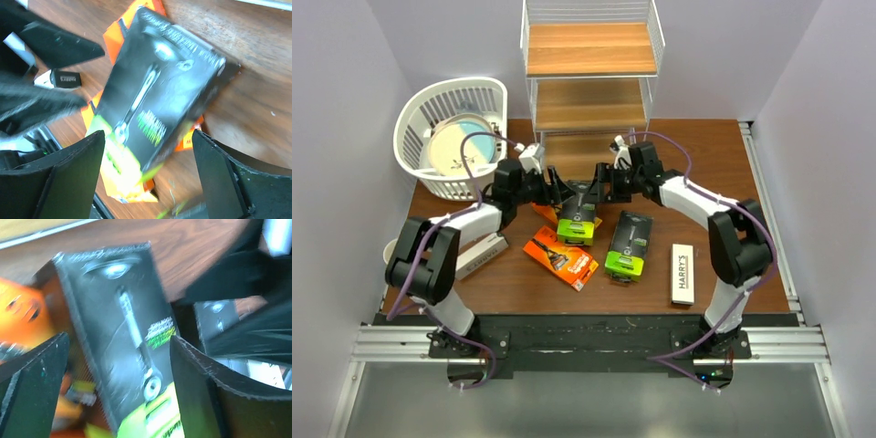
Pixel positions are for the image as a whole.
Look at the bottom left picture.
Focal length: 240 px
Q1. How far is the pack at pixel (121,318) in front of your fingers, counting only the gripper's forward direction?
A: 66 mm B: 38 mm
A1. B

